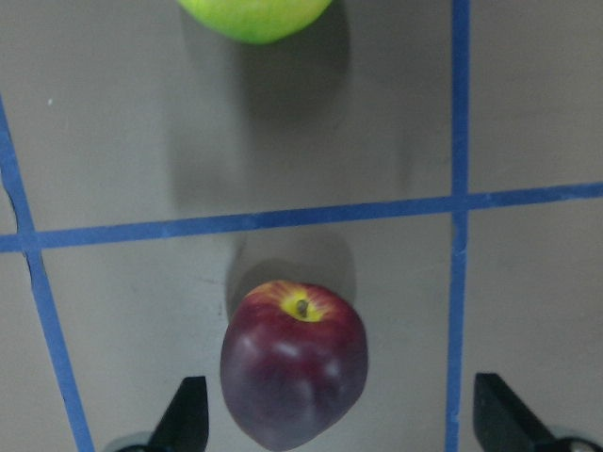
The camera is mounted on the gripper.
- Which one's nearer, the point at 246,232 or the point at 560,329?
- the point at 246,232
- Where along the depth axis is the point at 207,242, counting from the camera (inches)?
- around 8.8 inches
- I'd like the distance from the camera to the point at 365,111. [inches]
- around 8.5 inches
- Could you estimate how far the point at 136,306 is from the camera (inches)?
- around 9.0 inches
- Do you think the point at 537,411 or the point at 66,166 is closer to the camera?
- the point at 66,166
